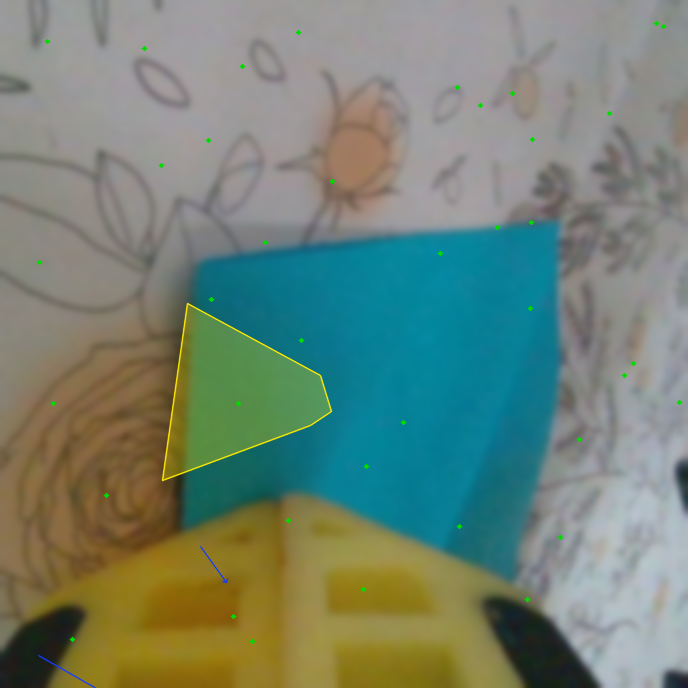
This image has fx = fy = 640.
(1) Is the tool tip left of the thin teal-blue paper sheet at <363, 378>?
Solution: yes
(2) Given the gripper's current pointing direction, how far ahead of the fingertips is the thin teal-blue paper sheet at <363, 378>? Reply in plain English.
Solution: 0.015m or so.
